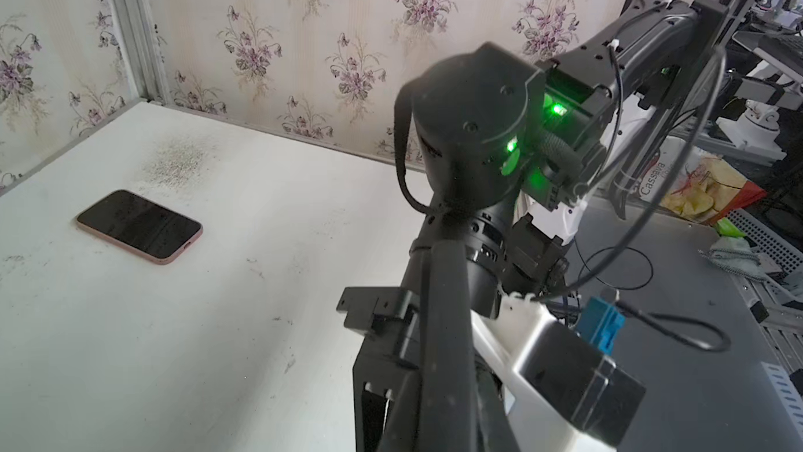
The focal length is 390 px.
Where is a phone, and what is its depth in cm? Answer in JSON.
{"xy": [127, 219], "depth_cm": 56.5}
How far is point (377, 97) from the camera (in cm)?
82.7
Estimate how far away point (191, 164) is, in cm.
68.2
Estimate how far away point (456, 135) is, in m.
0.201
